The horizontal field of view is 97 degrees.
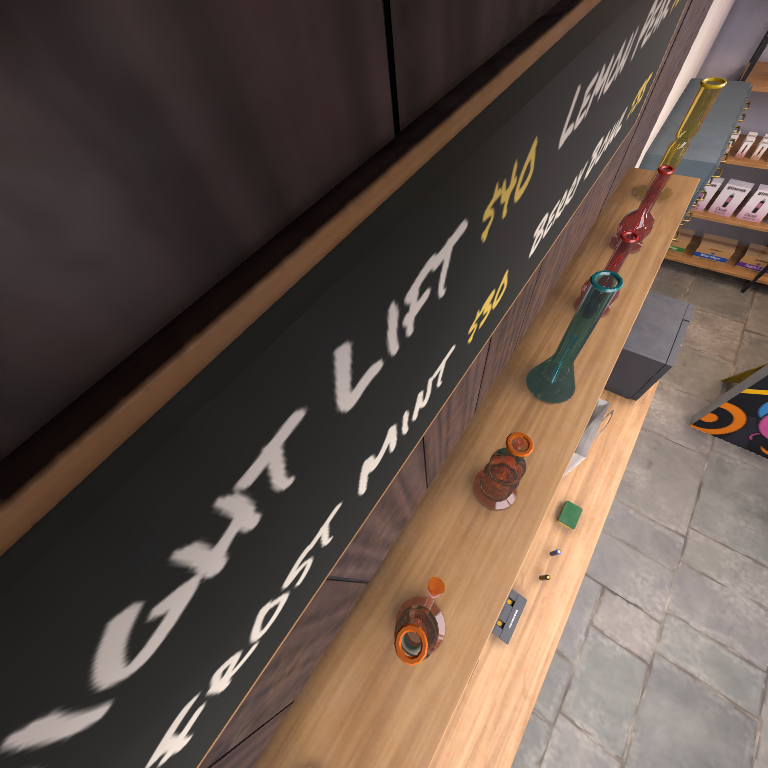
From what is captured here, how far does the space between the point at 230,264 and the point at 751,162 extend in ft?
12.17

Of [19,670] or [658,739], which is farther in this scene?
[658,739]

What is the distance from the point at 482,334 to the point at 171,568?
388 mm

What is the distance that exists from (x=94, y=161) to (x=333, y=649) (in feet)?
2.48

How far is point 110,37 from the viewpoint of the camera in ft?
0.24

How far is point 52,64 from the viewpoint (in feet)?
0.23

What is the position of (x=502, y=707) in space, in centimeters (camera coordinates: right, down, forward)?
(39.1, 106.6, 110.1)

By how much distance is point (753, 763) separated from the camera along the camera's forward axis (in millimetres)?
1541

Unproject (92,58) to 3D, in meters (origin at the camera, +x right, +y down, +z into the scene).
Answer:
(-0.064, -0.072, 0.073)

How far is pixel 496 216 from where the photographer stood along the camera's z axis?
0.917ft

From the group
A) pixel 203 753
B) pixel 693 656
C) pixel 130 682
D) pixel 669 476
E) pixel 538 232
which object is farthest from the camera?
pixel 669 476

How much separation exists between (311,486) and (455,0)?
10.53 inches

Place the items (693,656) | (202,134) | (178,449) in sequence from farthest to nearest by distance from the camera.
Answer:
(693,656) > (178,449) > (202,134)

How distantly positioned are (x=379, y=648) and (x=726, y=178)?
162.67 inches

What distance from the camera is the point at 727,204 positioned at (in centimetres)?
257.5

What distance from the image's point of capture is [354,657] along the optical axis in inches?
23.62

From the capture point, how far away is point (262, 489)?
176 mm

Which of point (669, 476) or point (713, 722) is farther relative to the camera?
point (669, 476)

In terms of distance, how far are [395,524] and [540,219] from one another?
0.53 meters

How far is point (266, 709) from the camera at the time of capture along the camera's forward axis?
449 mm

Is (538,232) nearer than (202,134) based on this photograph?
No

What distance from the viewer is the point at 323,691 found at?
0.58 m

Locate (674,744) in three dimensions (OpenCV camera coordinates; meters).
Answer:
(1.394, 1.730, 1.603)
